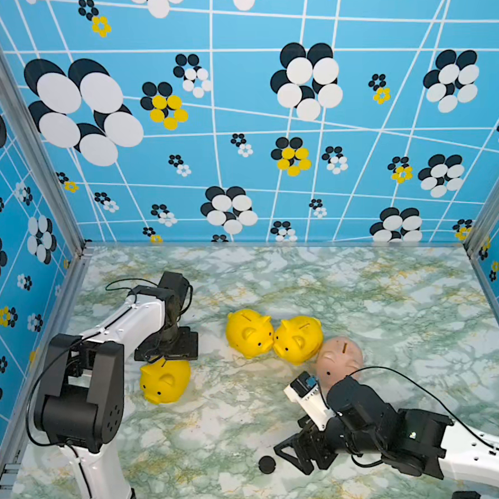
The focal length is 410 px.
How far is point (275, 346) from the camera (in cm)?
94.8
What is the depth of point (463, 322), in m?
1.055
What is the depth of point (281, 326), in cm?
92.8
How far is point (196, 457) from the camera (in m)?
0.850
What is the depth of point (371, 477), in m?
0.821
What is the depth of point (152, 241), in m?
1.256
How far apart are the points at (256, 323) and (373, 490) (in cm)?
41.0
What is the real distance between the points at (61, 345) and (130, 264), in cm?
69.9
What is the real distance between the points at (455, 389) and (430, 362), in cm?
7.9
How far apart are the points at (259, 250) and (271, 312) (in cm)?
22.3
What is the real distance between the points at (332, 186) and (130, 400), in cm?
74.3
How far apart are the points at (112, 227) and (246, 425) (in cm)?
70.1
